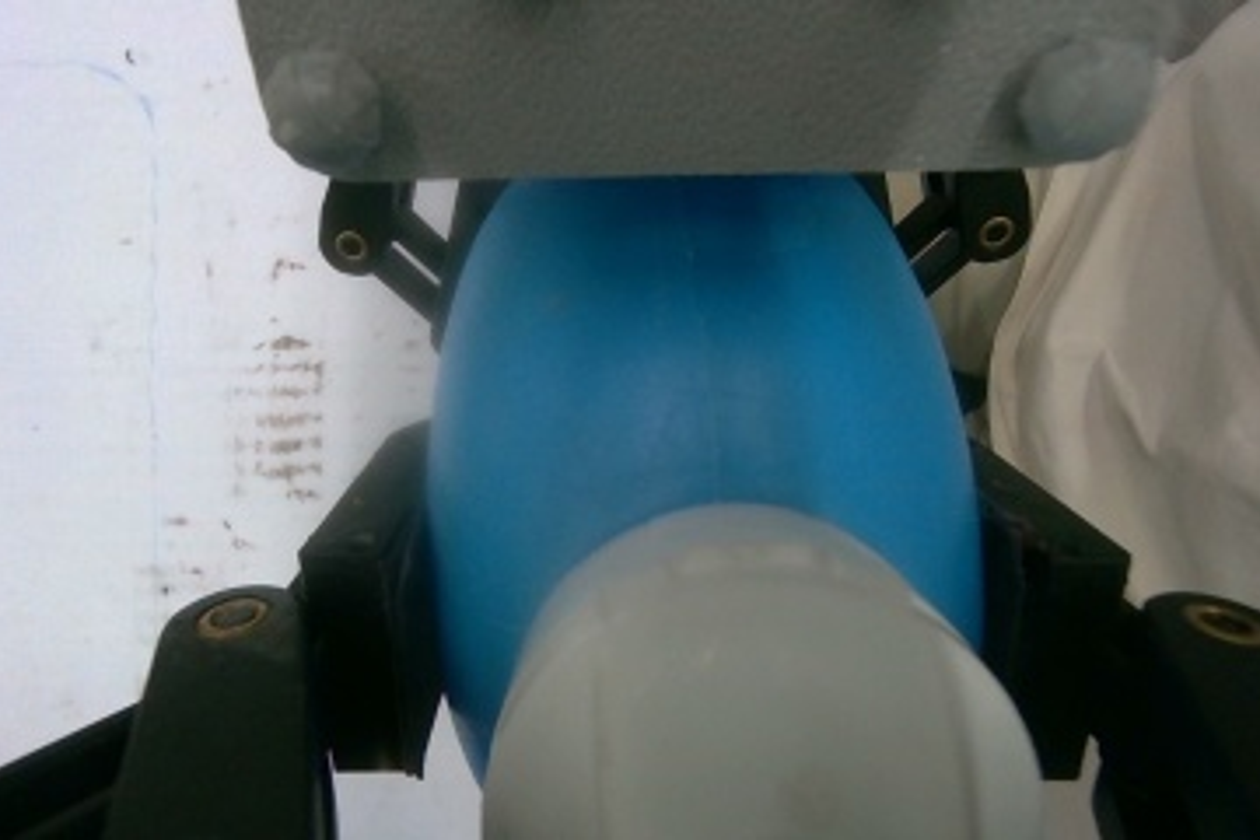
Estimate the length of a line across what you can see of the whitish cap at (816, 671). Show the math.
True size ≈ 3.5 cm
Endpoints: (519, 671), (985, 671)
Apparent size = 985 - 519 = 466 px
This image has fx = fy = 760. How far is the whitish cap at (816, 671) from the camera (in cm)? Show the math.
Depth = focal length * true size / apparent size = 760 * 3.5 / 466 = 5.7 cm
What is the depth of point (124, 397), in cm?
34.4
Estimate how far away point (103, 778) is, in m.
0.07
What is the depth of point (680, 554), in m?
0.06
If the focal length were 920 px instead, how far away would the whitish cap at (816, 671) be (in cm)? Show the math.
Depth = focal length * true size / apparent size = 920 * 3.5 / 466 = 6.9 cm
